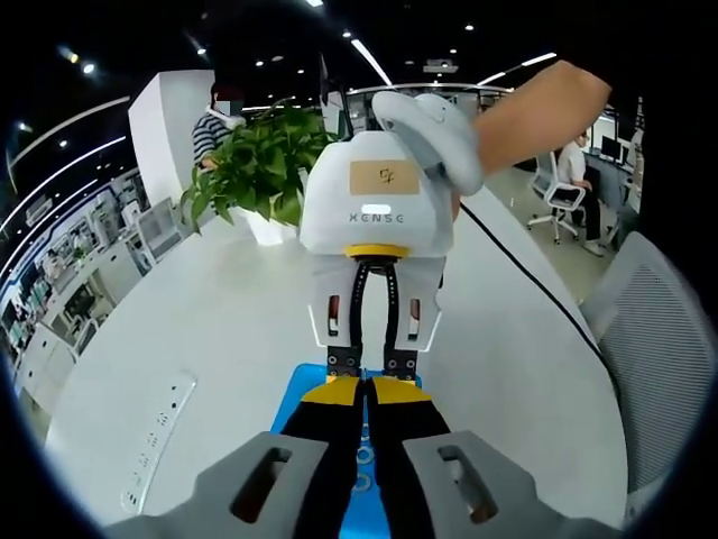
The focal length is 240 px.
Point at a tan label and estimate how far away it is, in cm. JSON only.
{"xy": [370, 176], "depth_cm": 8.0}
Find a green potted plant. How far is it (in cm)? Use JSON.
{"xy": [263, 162], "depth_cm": 38.6}
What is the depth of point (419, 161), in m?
0.084
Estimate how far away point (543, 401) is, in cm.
17.3
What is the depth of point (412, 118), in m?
0.079
